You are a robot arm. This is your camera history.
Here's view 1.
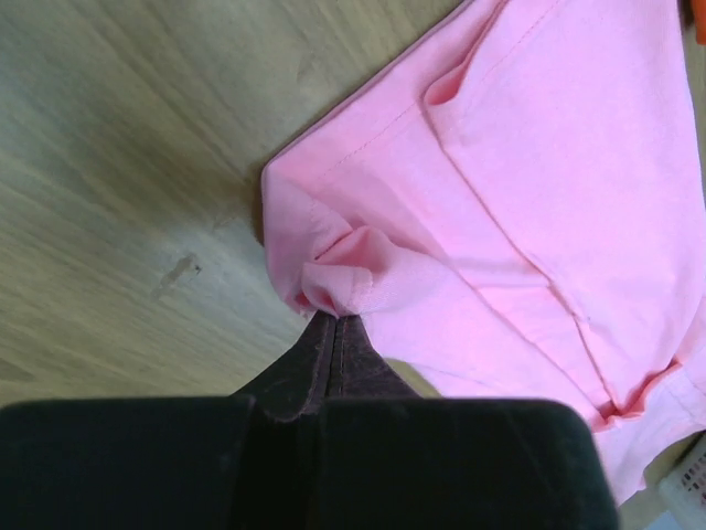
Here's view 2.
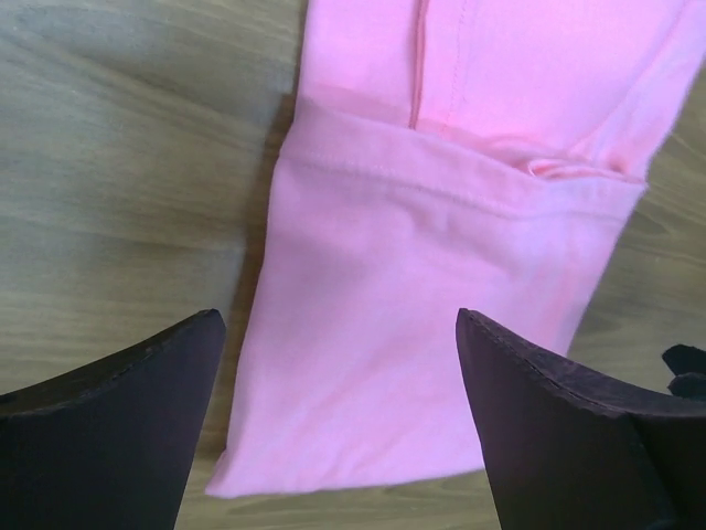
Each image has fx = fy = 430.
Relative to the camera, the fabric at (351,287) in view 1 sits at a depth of 14.5 cm.
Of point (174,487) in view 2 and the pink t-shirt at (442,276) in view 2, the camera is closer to point (174,487) in view 2.
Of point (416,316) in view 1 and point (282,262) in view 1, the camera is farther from point (416,316) in view 1.
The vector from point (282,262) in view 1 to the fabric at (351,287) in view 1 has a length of 4.3 cm.
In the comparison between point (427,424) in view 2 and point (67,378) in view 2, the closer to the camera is point (67,378) in view 2.
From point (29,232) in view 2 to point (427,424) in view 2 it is 21.5 cm.
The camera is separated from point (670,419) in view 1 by 47.9 cm.
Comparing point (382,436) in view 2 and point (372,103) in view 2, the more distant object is point (382,436) in view 2.
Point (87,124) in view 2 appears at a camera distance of 14.7 cm.
